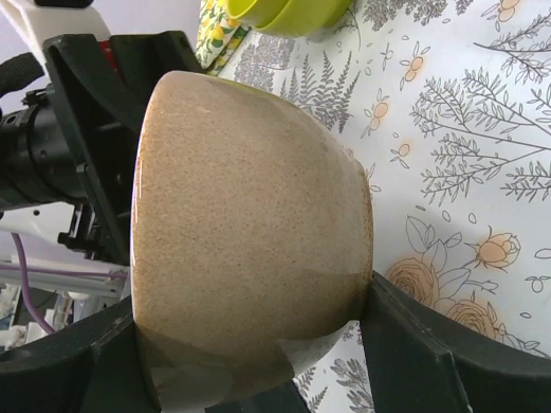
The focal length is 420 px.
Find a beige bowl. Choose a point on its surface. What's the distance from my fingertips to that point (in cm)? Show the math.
Where the fingertips would meet: at (269, 279), depth ≈ 14.9 cm
Beige bowl: at (253, 208), depth ≈ 10.4 cm
Forward = object depth - fingertip depth = 10.4 - 14.9 = -4.5 cm
Right of the fingertips ≈ -0.4 cm
Down from the fingertips ≈ -2.4 cm
Distance = √(forward² + right² + down²) = √((-4.5)² + (-0.4)² + (-2.4)²) = 5.1 cm
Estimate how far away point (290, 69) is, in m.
0.418
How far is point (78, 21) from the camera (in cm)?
20.5
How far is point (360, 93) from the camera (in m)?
0.309
